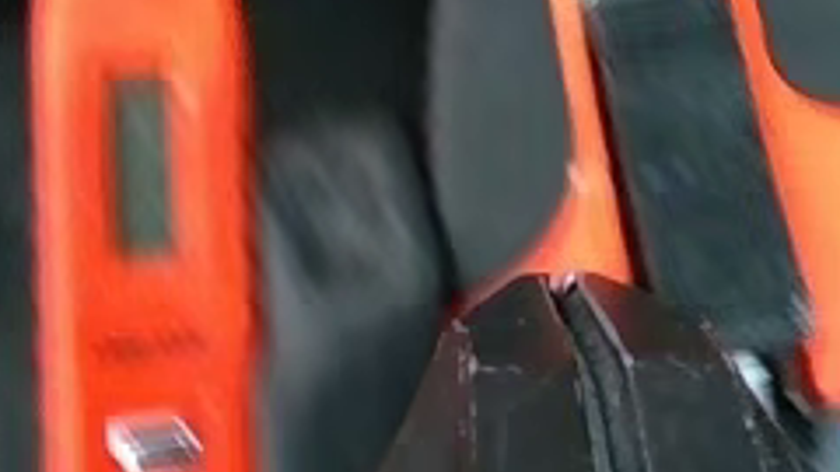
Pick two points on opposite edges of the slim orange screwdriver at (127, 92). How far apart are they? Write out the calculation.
True size ≈ 1.8 cm
Edges: (31, 98), (248, 86)
Size in pixels = √((248 − 31)² + (98 − 86)²) = 217 px
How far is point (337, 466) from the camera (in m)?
0.102
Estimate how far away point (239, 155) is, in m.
0.113
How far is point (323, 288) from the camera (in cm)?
10.8
